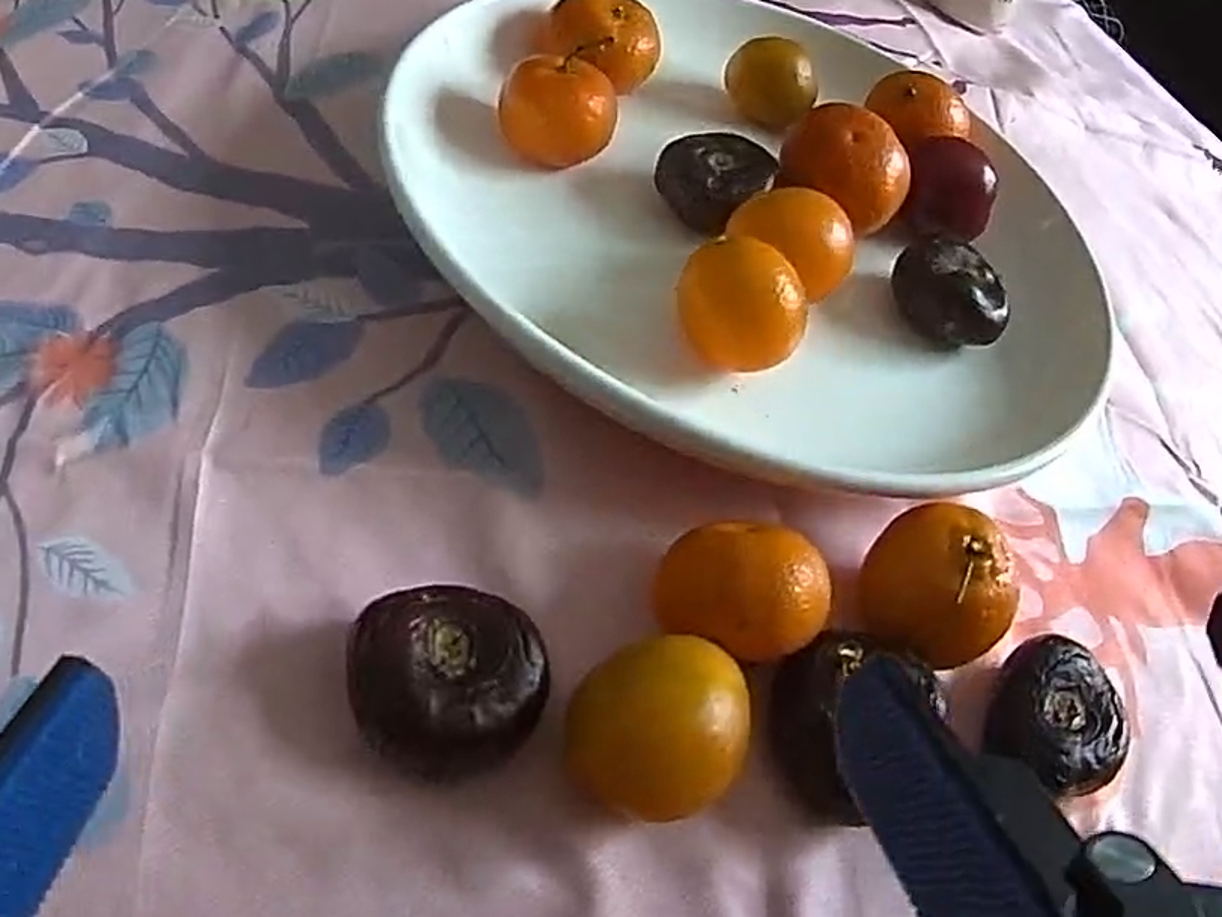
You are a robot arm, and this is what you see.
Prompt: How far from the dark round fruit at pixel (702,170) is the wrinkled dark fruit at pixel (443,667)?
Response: That's roughly 7.1 inches.

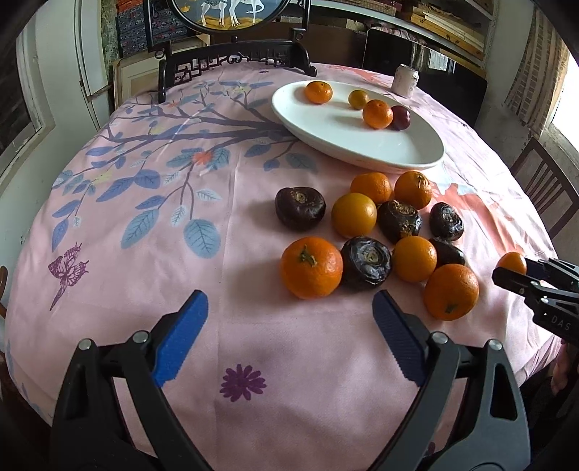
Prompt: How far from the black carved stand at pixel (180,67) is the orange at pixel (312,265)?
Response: That's roughly 21.0 inches.

